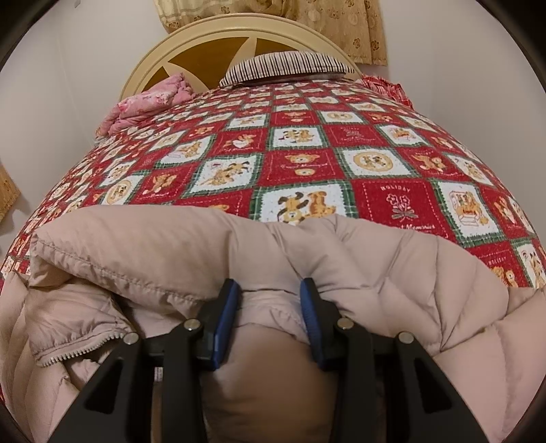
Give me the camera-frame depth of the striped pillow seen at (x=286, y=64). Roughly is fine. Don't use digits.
seventy-four centimetres

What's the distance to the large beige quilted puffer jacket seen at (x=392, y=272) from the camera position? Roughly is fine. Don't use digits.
eleven centimetres

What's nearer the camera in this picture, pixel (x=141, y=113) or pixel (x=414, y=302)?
pixel (x=414, y=302)

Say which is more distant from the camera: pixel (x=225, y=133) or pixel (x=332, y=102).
pixel (x=332, y=102)

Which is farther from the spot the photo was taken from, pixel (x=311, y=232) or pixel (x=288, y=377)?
pixel (x=311, y=232)

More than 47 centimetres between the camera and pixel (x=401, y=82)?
yes

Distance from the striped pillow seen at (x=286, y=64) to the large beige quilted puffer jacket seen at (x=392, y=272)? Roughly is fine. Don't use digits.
one hundred three centimetres

